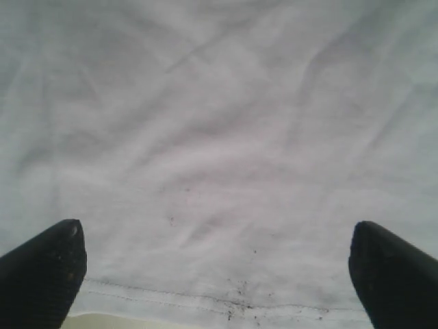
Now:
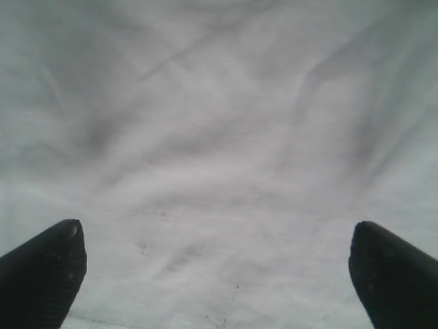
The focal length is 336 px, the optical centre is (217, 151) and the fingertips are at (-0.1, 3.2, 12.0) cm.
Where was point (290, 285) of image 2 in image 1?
[301, 248]
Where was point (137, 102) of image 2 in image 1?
[163, 92]
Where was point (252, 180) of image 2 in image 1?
[263, 156]
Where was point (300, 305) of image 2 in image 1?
[310, 266]
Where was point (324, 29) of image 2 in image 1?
[322, 24]
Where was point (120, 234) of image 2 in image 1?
[150, 209]
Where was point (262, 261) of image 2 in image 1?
[275, 227]
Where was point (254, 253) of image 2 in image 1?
[268, 221]
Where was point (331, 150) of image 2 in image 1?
[331, 128]
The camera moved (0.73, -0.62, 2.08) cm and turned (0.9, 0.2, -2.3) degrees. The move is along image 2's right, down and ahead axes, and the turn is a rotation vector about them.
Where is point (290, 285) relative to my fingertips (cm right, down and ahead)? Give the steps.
Same point in image 1: (301, 248)
Lens distortion: small
With the camera's turn undone = (301, 248) rotated by (-0.9, -0.2, 2.3) degrees = (296, 257)
Disparity in y = 257 − 285 = -28 px
Pixels from centre = 257 − 151 = 106 px
Depth = (focal length × move down − pixels from centre × move ahead) ÷ disparity = (336 × (-0.62) − 106 × 2.08) ÷ (-28) = (-208.32 − 220.48) ÷ (-28) = -428.8 ÷ (-28) = 15.3 cm
Right of the camera = (x − centre x) × depth ÷ focal length = (290 − 217) × 15.3 ÷ 336 = 3.3 cm
Down from the camera = (y − centre y) × depth ÷ focal length = (285 − 151) × 15.3 ÷ 336 = 6.1 cm
Offset = (right, down, depth) − fingertips = (3.3, 6.1, 15.3) − (-0.1, 3.2, 12.0) = (3.4, 2.9, 3.3) cm
Would closing now pinch that exact spot? no
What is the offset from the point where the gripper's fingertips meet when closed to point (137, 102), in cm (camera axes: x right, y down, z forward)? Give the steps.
Same point in image 1: (163, 92)
Lens distortion: small
With the camera's turn undone = (163, 92) rotated by (-0.9, -0.2, 2.3) degrees = (164, 95)
Disparity in x = 164 − 137 = 27 px
Pixels from centre = 164 − 217 = -53 px
Depth = (focal length × move right − pixels from centre × move ahead) ÷ disparity = (336 × 0.73 − (-53) × 2.08) ÷ 27 = (245.28 − (-110.24)) ÷ 27 = 355.52 ÷ 27 = 13.2 cm
Right of the camera = (x − centre x) × depth ÷ focal length = (137 − 217) × 13.2 ÷ 336 = -3.1 cm
Down from the camera = (y − centre y) × depth ÷ focal length = (102 − 151) × 13.2 ÷ 336 = -1.9 cm
Offset = (right, down, depth) − fingertips = (-3.1, -1.9, 13.2) − (-0.1, 3.2, 12.0) = (-3.0, -5.1, 1.2) cm
Would closing now pinch that exact spot? no
